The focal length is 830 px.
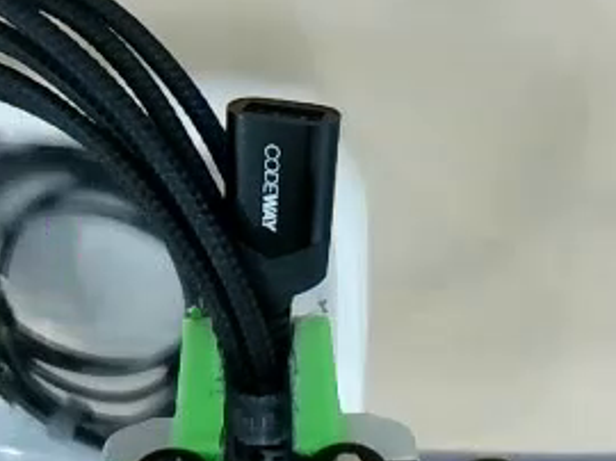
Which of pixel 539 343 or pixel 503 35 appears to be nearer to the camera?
pixel 503 35

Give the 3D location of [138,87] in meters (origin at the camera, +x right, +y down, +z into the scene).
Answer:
(-0.029, -0.024, 0.136)

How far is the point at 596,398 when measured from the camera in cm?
41.2

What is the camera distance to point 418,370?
1.368 feet

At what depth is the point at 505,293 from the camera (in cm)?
39.0

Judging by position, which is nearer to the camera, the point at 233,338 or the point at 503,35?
the point at 233,338

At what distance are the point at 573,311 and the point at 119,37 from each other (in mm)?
308

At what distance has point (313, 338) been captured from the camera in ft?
0.46

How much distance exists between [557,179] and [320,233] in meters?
0.25

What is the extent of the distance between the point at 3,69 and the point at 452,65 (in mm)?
245

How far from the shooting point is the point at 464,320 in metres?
0.40

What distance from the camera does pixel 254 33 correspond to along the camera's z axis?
1.149 feet

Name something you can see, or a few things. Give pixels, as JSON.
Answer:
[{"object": "braided black coiled cable", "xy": [131, 117]}]

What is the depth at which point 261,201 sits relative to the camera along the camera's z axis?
0.451 ft

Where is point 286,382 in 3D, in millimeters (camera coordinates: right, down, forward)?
(-4, 27, 146)

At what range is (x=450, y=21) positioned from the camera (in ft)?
1.10

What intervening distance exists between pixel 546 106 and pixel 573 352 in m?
0.13

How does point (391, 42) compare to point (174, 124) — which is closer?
point (174, 124)
